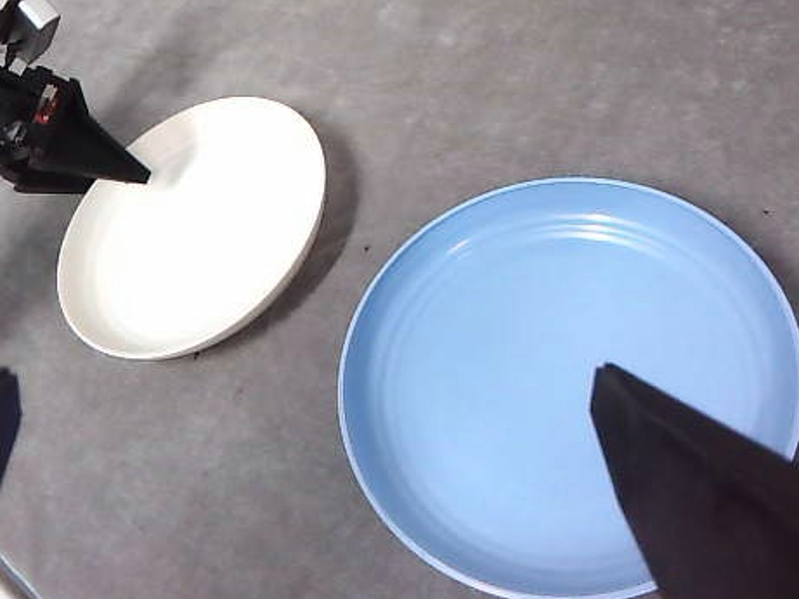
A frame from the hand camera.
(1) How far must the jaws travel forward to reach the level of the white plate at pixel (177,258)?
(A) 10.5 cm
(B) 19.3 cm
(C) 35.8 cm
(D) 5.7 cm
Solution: (C)
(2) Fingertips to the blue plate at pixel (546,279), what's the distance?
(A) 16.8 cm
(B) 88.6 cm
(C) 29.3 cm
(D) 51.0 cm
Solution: (C)
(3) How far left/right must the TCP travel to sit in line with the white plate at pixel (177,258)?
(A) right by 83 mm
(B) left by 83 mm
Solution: (B)
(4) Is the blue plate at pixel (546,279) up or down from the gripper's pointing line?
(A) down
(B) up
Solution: (A)
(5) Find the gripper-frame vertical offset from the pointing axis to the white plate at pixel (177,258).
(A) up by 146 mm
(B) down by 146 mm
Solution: (B)
